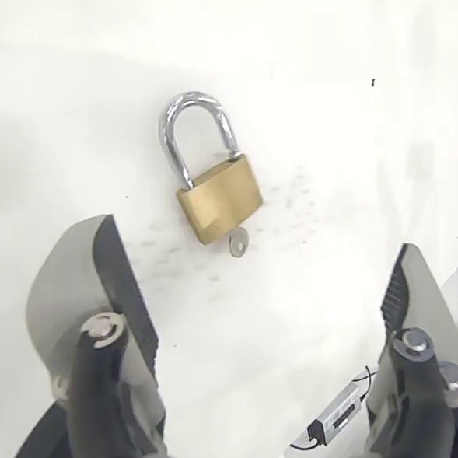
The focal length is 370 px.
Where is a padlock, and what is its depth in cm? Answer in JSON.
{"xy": [222, 197], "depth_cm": 20.5}
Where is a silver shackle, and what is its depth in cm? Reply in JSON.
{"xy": [191, 98], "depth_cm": 18.9}
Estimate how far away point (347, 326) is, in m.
0.348
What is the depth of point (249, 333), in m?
0.257
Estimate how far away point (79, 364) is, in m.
0.080
